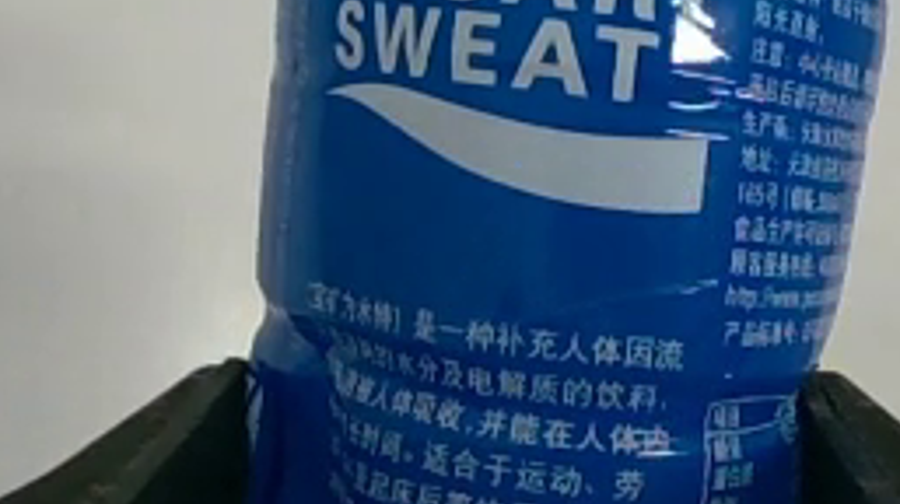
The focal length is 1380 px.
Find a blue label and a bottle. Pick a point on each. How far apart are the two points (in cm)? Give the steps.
Blue label: pixel (565, 117), depth ≈ 11.5 cm
Bottle: pixel (583, 5), depth ≈ 11.5 cm
Gap in the image plane ≈ 0.9 cm
Depth gap = 11.5 - 11.5 = 0.0 cm
Straight-line distance = sqrt(gap in the image plane^2 + depth gap^2) = sqrt(0.9^2 + 0.0^2) = 0.9 cm
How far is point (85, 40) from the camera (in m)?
0.403
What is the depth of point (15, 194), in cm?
39.0
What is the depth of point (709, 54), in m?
0.117
